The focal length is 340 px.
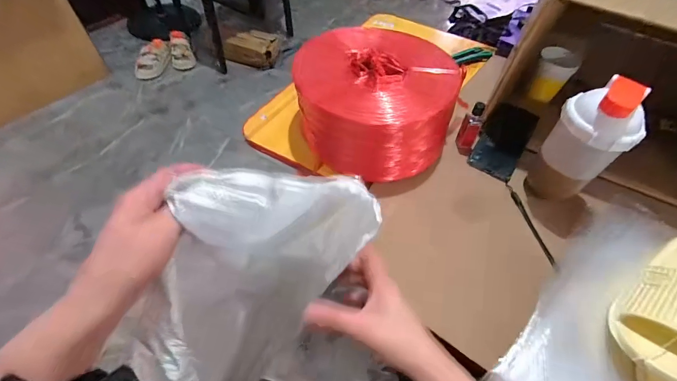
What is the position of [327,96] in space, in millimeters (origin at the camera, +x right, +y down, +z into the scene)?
(-16, -143, 520)

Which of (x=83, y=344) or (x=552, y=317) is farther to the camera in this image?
(x=552, y=317)

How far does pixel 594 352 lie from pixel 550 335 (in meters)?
0.05

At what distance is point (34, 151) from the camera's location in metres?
1.41

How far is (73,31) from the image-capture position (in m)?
1.64

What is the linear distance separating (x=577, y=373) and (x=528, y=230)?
0.20 metres

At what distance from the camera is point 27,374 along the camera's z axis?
239mm

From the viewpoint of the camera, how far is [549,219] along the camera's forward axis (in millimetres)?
518

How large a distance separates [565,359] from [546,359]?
2.2 cm

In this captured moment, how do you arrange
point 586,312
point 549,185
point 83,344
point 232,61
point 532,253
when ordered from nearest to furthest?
point 83,344 < point 586,312 < point 532,253 < point 549,185 < point 232,61

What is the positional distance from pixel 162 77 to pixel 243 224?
1908 millimetres

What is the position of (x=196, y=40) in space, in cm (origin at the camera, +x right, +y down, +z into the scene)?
(-81.8, -87.1, 201.7)

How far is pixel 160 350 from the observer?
316 mm

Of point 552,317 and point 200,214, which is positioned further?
point 552,317

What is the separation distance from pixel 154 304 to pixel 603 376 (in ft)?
1.59

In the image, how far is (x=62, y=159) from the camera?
4.674 feet

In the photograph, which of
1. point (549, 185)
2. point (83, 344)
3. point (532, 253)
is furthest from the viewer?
point (549, 185)

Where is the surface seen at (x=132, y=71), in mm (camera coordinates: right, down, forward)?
(-1078, -621, 1833)

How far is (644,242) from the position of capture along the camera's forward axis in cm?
46.3

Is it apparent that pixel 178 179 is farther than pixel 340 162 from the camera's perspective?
No

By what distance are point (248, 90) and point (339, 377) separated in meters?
1.57

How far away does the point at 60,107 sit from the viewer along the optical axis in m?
1.53

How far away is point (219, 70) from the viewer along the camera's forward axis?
1.92 m
